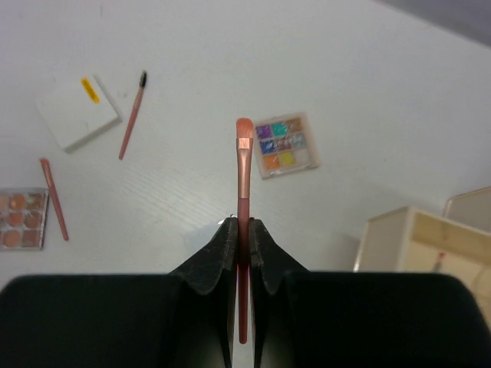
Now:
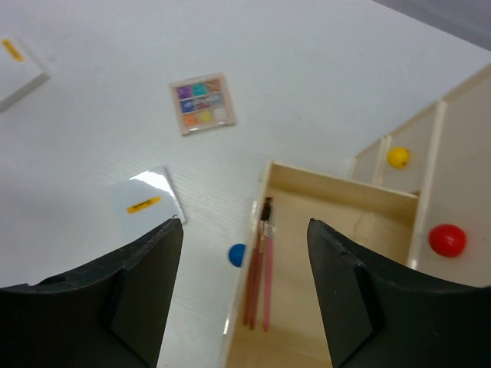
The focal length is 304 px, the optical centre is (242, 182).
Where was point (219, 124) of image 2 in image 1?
[301, 167]
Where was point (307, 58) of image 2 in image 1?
[390, 96]
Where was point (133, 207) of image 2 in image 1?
hidden
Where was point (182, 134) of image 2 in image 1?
[263, 177]
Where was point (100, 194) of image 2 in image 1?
[177, 241]
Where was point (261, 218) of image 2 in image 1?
hidden
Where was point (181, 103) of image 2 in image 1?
[261, 143]
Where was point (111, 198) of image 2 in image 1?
[189, 246]
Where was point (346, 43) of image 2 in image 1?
[431, 80]
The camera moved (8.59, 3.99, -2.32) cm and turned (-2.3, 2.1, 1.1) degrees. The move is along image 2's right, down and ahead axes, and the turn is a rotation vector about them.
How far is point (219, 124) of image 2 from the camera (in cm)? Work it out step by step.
Match in image 1: (301, 167)
Lens distortion: small
Without the rotation = (301, 167) rotated by (2.3, -2.1, -1.1) degrees = (289, 154)
Shift in x = 289 − 219 = 70 px
Pixels from centre = 289 − 242 = 47 px
Depth = (focal length × move right − pixels from centre × move ahead) ÷ shift = (304 × 8.59 − 47 × (-2.32)) ÷ 70 = (2611.36 − (-109.04)) ÷ 70 = 2720.4 ÷ 70 = 38.9 cm
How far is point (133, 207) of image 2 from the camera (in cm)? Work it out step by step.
Match in image 1: hidden, so can't triangulate
Depth by eye ≈ 35.7 cm
